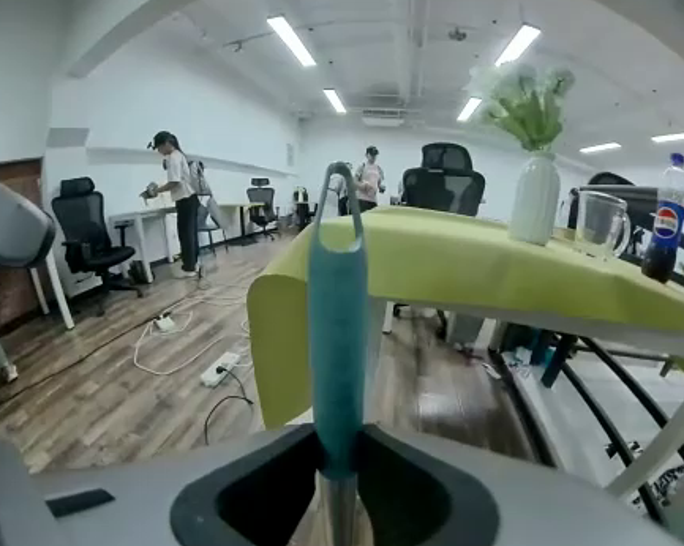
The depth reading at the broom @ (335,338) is 85 mm.
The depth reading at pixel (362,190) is 3681 mm.
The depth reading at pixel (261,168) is 4713 mm.
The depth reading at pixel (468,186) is 1213 mm.
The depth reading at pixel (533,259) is 165 mm.
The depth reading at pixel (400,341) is 1398 mm.
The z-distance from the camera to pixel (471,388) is 989 mm.
